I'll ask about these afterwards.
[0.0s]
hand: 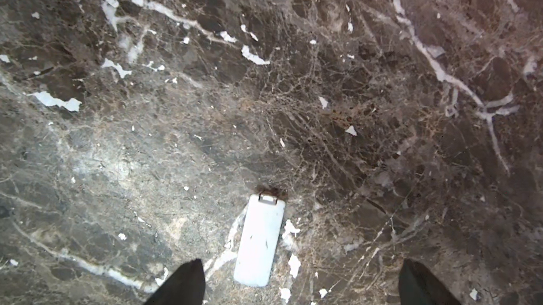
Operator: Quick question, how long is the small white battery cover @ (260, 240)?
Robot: 6.3 cm
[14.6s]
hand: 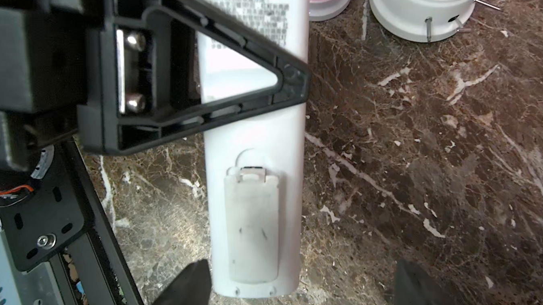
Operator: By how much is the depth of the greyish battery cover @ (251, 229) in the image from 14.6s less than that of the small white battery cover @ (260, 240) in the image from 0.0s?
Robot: 5.6 cm
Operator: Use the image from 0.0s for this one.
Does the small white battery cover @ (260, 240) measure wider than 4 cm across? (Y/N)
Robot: N
